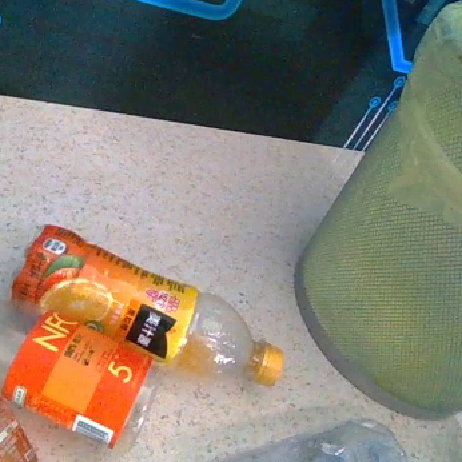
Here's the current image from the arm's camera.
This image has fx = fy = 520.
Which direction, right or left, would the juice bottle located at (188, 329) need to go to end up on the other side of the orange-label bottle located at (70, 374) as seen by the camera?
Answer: Left
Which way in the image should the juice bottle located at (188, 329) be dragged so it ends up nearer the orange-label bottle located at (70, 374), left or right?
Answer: Left
